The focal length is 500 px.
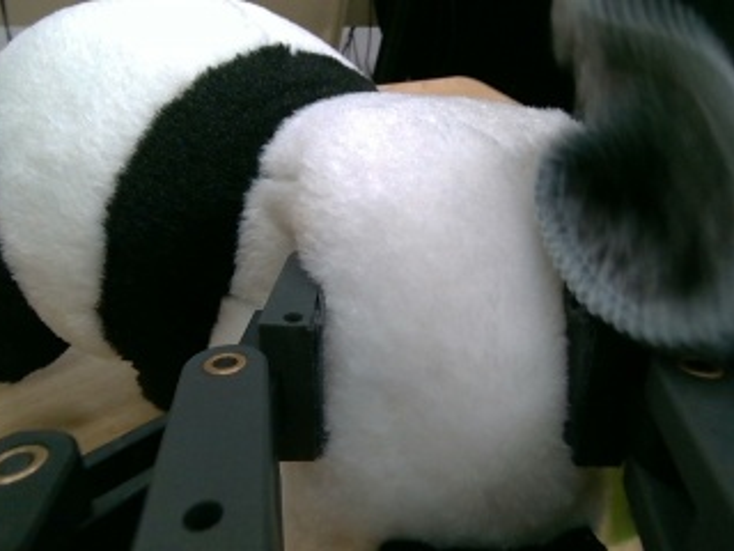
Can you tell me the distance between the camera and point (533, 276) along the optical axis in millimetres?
80

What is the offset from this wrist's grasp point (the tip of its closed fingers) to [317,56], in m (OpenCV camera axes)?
(-0.024, -0.054, 0.006)

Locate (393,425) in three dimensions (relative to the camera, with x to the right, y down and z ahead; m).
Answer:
(0.004, 0.024, 0.078)

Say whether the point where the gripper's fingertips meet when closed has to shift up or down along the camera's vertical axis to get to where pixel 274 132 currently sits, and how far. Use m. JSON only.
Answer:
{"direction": "up", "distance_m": 0.030}

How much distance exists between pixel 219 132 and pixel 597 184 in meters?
0.070

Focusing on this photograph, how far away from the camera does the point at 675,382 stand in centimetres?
6.5

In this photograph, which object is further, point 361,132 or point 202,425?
point 361,132

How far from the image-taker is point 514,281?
79mm

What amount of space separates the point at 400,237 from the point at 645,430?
47mm

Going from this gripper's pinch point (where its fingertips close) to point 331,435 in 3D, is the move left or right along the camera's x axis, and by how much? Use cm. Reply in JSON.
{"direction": "left", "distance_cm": 1.8}

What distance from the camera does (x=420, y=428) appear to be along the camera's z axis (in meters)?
0.078

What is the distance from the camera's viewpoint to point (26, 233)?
11.9 cm

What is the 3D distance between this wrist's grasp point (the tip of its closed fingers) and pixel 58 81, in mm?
96

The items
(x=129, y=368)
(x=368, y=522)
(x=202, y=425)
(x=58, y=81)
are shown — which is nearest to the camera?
(x=202, y=425)

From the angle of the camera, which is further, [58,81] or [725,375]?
[58,81]

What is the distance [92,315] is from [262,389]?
0.208 ft

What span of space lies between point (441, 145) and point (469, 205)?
1.2 cm

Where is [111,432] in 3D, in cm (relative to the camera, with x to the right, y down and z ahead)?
(-9.8, 6.1, 19.3)

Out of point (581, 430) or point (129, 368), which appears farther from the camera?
point (129, 368)

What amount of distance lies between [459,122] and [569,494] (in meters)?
0.066

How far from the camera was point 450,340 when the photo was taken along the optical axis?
7.6cm

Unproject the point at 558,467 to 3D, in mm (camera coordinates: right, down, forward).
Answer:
(31, 31, 79)

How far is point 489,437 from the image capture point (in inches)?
3.02

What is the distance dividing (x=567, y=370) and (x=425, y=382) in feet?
0.076

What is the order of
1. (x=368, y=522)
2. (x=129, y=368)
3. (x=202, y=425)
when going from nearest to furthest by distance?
(x=202, y=425), (x=368, y=522), (x=129, y=368)

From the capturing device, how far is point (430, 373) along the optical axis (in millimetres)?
77

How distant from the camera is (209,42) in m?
0.103
